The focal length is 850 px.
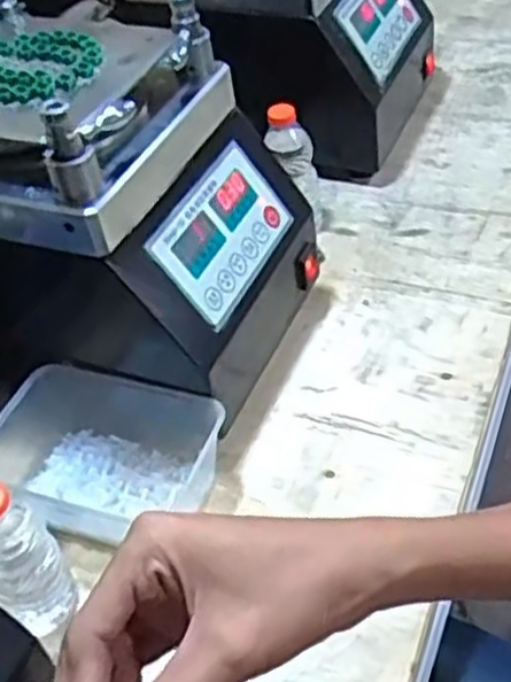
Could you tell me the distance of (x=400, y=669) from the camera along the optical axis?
564 millimetres

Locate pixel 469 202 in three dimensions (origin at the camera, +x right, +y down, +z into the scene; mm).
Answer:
(235, -152, 925)

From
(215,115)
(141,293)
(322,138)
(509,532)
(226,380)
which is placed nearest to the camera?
(509,532)

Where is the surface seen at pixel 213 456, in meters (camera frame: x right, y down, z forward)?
(-0.033, 0.092, 0.686)

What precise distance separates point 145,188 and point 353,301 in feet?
0.923

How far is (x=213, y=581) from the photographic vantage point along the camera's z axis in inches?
13.02

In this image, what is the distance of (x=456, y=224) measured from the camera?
2.943ft

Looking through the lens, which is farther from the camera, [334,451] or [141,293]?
[334,451]

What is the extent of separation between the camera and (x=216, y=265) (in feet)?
2.224

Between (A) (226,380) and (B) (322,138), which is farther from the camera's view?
(B) (322,138)

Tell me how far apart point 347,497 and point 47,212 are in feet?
1.010

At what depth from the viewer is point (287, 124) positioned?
838 mm

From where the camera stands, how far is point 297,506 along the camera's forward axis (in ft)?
2.201

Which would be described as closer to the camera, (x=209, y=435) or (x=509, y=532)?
(x=509, y=532)

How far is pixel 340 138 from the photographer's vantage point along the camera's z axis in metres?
0.946

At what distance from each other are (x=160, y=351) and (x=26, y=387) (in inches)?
5.11

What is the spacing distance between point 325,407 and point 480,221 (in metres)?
0.301

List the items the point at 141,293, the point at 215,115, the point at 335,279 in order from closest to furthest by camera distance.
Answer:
the point at 141,293, the point at 215,115, the point at 335,279

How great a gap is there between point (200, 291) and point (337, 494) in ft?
0.626

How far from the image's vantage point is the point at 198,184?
0.679 metres

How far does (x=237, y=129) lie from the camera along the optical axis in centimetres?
72.1

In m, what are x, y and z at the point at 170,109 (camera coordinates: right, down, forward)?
(-0.064, -0.176, 0.653)

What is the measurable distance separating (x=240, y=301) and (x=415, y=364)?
0.181 meters
